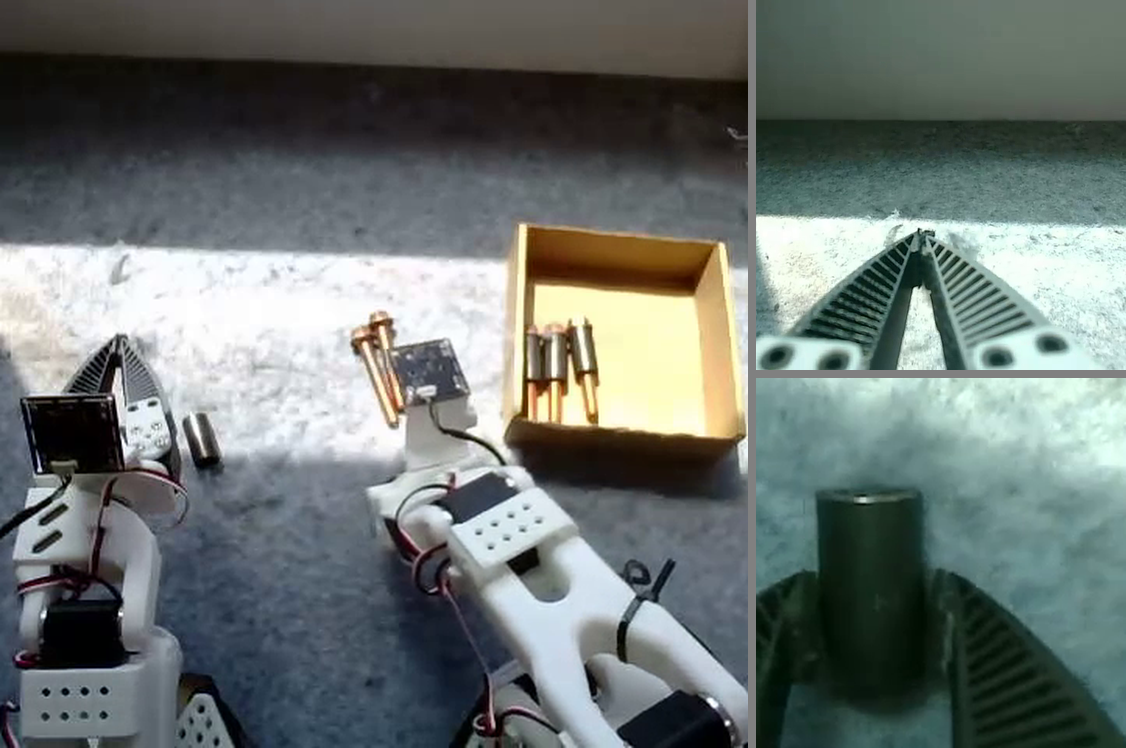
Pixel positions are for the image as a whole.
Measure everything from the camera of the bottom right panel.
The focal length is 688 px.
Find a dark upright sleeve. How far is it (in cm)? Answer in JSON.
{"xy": [869, 534], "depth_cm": 10.8}
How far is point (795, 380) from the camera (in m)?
0.122
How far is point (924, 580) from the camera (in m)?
0.122
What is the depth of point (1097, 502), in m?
0.119
